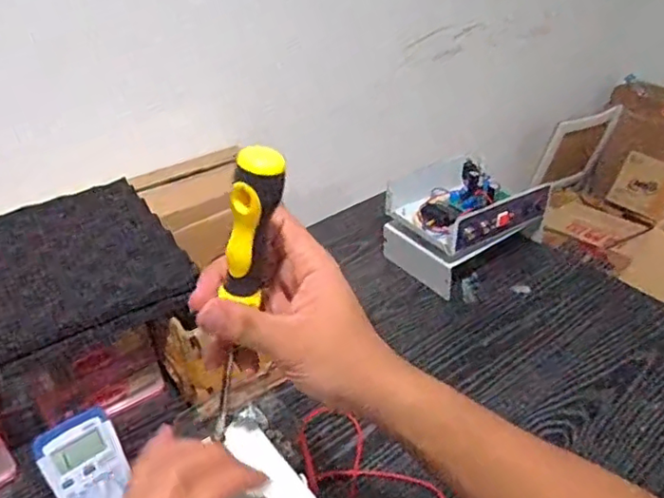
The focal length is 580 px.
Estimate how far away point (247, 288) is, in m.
0.349
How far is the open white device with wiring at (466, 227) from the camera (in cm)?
86.5
